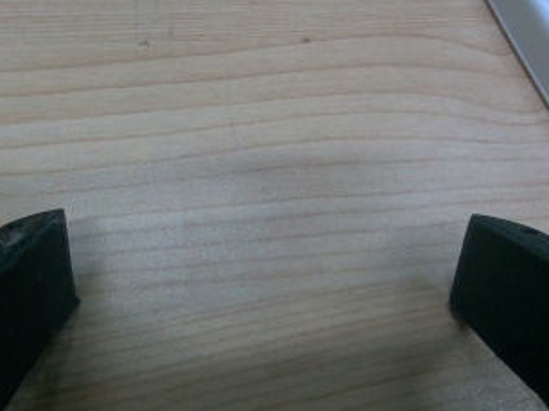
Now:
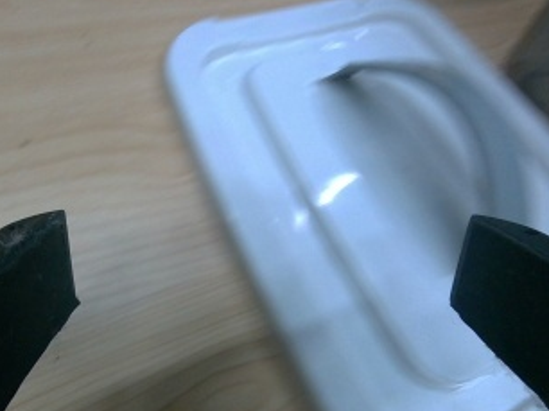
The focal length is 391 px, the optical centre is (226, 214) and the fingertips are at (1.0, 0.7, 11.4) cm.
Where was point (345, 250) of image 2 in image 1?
out of view
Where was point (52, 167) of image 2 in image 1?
[344, 75]
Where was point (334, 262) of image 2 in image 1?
out of view
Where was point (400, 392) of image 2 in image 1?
out of view
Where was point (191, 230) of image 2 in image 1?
out of view
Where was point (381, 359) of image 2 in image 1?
out of view
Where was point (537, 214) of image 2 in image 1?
out of view
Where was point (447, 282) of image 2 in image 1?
out of view
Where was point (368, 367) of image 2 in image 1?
out of view
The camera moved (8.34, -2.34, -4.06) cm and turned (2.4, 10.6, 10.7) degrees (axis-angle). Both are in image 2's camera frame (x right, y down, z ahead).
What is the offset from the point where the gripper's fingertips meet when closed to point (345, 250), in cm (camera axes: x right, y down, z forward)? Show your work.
Same point in image 1: out of view, so can't triangulate
Estimated depth ≈ 16.7 cm
Right of the camera = (x - centre x) × depth / focal length = (345 - 226) × 16.7 / 391 = 5.1 cm
Down from the camera = (y - centre y) × depth / focal length = (250 - 214) × 16.7 / 391 = 1.5 cm
From the fingertips = (right, down, depth) - fingertips = (5.1, 1.5, 16.7) - (1.0, 0.7, 11.4) = (4.1, 0.8, 5.3) cm
Between the fingers? no
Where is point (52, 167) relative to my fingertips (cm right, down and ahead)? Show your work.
Same point in image 1: (344, 75)
Lens distortion: small
With the camera's turn undone = (344, 75) rotated by (-2.4, -10.6, -10.7) degrees = (243, 85)
Parallax in x = 243 - 52 = 191 px
Pixels from centre = 243 - 226 = 17 px
Depth = (focal length × move right - pixels from centre × move ahead) / parallax = (391 × 8.34 - 17 × (-4.06)) / 191 = (3260.94 - (-69.02)) / 191 = 3329.96 / 191 = 17.4 cm
Right of the camera = (x - centre x) × depth / focal length = (52 - 226) × 17.4 / 391 = -7.7 cm
Down from the camera = (y - centre y) × depth / focal length = (167 - 214) × 17.4 / 391 = -2.1 cm
From the fingertips = (right, down, depth) - fingertips = (-7.7, -2.1, 17.4) - (1.0, 0.7, 11.4) = (-8.7, -2.8, 6.0) cm
Between the fingers? no
